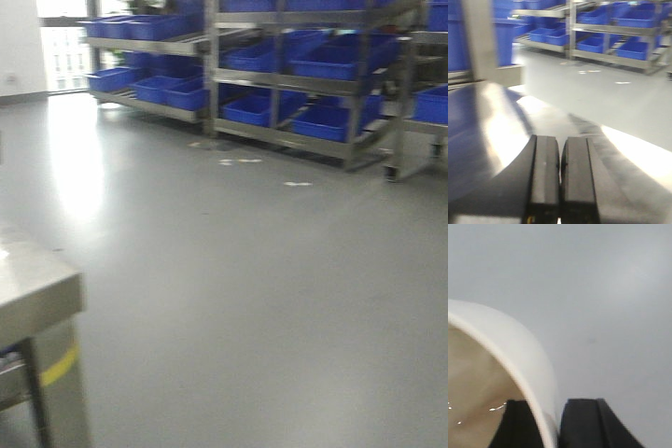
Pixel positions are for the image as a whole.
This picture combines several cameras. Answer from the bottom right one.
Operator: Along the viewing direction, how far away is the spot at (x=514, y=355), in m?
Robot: 0.110 meters
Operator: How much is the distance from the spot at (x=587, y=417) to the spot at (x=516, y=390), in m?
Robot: 0.079 meters
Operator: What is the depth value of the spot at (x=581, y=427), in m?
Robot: 0.098 meters
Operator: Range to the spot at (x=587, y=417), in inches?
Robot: 4.0 inches
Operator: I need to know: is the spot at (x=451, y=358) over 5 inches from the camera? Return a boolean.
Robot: true
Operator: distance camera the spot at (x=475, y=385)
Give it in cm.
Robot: 17.9 centimeters
